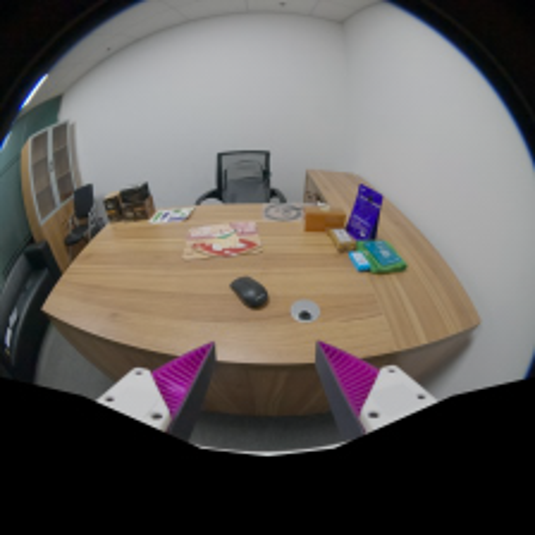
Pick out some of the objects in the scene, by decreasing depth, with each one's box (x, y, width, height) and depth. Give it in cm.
- black mesh office chair: [196, 150, 91, 55], 143.1 cm
- wooden desk organizer: [105, 191, 50, 31], 81.0 cm
- brown cardboard box: [303, 205, 43, 27], 72.6 cm
- red and beige paper: [184, 222, 79, 38], 70.8 cm
- purple snack bag: [346, 184, 36, 57], 69.1 cm
- blue small packet: [349, 251, 21, 21], 59.6 cm
- green snack package: [356, 241, 50, 34], 59.0 cm
- black computer mouse: [229, 277, 39, 31], 48.3 cm

